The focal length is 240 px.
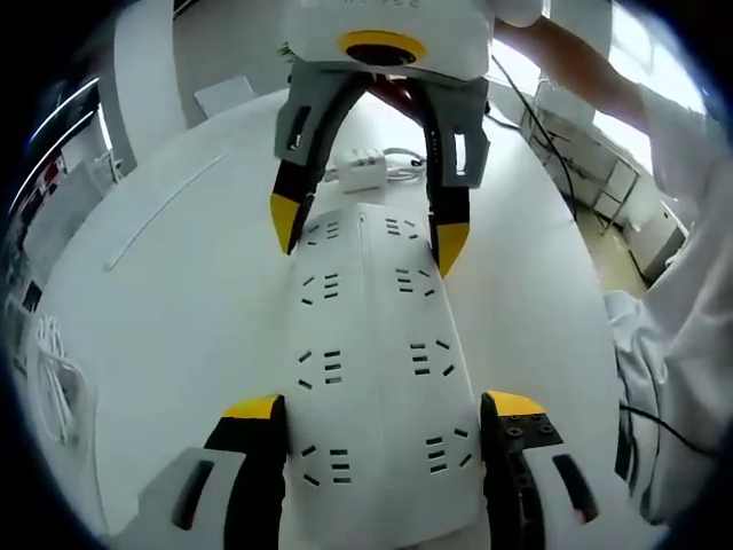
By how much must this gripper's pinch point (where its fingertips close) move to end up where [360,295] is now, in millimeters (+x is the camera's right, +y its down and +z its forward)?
(-7, -46, 1)

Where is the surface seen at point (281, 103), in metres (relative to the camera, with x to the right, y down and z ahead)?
(-0.339, -0.636, 0.617)

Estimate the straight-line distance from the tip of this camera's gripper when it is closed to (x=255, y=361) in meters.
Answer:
0.07

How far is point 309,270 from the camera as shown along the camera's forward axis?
141 millimetres

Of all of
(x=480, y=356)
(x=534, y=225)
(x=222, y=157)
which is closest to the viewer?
(x=480, y=356)

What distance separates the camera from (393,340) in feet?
0.37

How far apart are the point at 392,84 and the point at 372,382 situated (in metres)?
0.15

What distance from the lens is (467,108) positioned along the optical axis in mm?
91

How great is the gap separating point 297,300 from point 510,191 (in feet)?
0.93

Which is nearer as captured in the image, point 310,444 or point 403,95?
point 310,444

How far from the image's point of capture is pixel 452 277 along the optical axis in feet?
0.57

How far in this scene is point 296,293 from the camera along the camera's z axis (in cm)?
13.3

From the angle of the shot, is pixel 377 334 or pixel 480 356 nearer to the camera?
pixel 377 334

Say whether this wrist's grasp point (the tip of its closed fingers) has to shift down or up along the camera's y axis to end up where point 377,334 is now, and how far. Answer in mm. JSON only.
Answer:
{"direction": "up", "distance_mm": 28}

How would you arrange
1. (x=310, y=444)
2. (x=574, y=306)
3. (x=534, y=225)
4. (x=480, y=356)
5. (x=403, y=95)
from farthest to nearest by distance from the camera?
1. (x=534, y=225)
2. (x=574, y=306)
3. (x=480, y=356)
4. (x=403, y=95)
5. (x=310, y=444)

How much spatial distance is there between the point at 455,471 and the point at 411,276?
0.342 feet

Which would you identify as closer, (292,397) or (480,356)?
(292,397)

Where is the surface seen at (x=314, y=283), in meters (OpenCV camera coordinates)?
(-0.036, -0.002, 0.134)

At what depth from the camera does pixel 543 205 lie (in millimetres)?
254

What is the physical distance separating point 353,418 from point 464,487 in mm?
58

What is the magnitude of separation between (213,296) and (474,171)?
198mm

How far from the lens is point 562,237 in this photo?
0.22 m

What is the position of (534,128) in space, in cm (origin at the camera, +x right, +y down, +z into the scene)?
(139.4, -140.7, 148.8)

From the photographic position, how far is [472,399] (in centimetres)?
10.2

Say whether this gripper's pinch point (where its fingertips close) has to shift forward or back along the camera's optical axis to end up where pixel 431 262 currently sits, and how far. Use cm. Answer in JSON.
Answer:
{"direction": "forward", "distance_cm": 2.3}

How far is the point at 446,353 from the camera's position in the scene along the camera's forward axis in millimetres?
113

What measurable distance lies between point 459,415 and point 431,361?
0.03m
